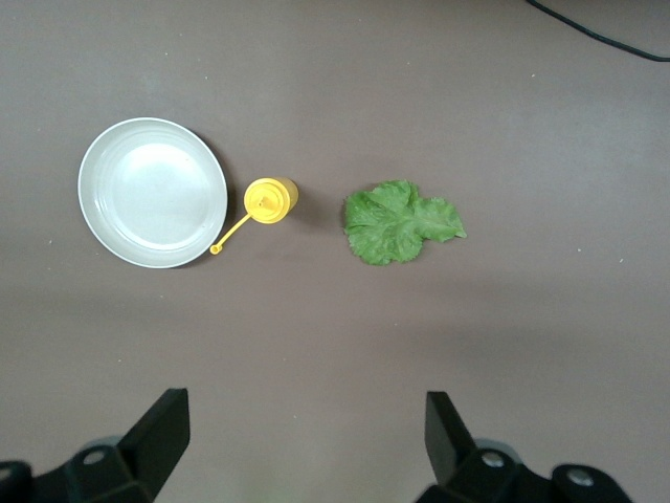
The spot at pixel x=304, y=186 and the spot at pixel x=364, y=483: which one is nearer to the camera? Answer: the spot at pixel x=304, y=186
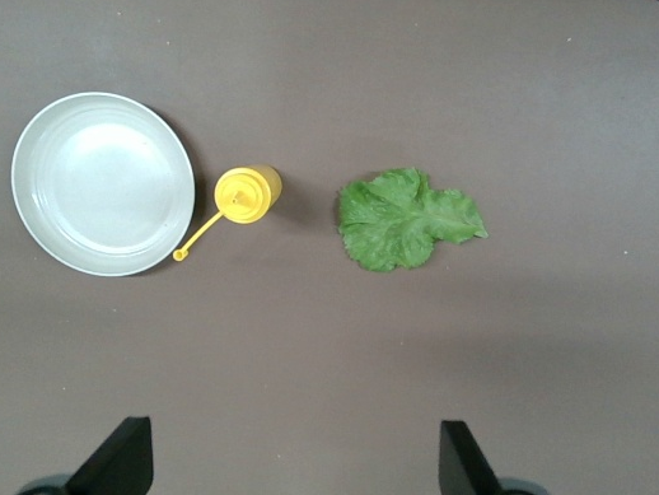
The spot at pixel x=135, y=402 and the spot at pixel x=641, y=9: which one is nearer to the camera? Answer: the spot at pixel x=641, y=9
